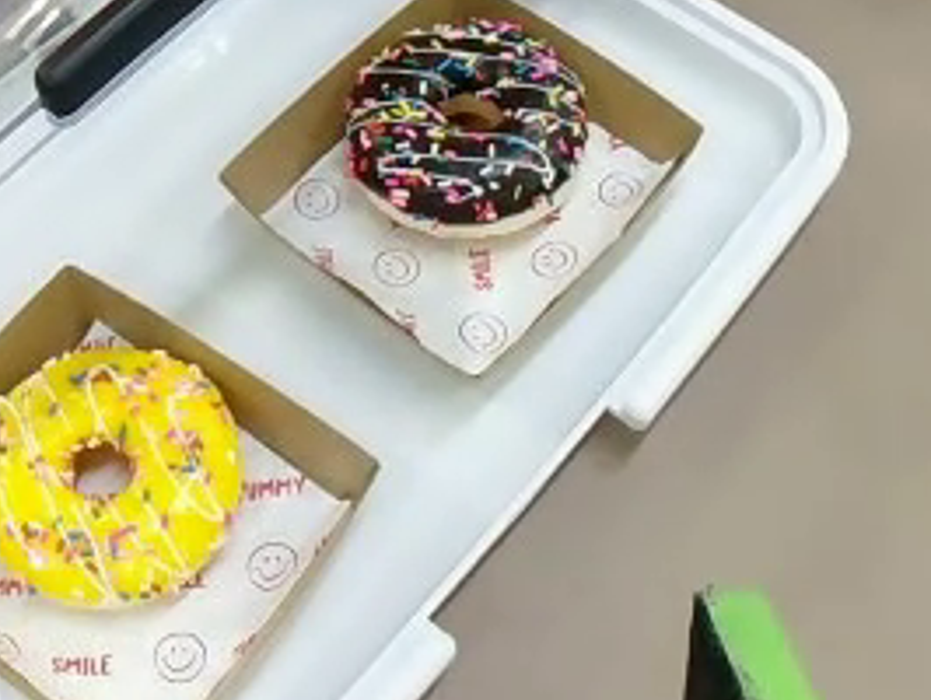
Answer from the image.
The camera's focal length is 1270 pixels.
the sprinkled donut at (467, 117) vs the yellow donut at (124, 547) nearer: yellow donut
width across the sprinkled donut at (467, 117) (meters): 0.090
